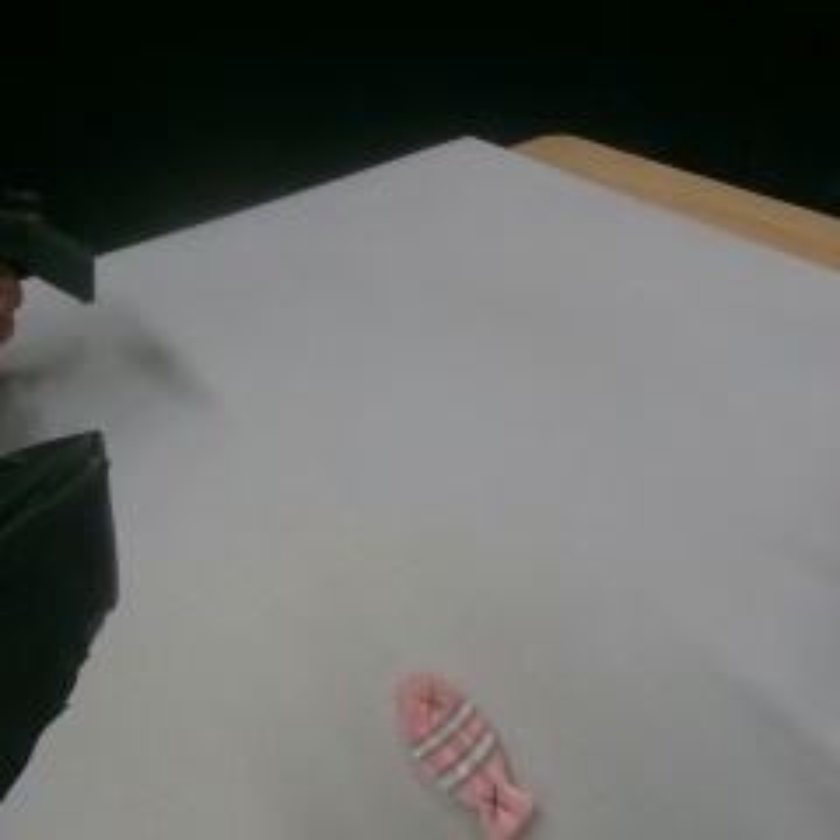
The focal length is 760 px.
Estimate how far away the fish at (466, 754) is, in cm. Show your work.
True size: about 2.2 cm
Edges: (430, 779), (494, 736)
Size in pixels = sqrt((494 - 430)^2 + (779 - 736)^2) = 77 px
Depth = focal length * true size / size in pixels = 760 * 2.2 / 77 = 21.7 cm
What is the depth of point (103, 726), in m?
0.240
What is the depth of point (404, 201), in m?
0.552
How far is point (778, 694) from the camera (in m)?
0.223
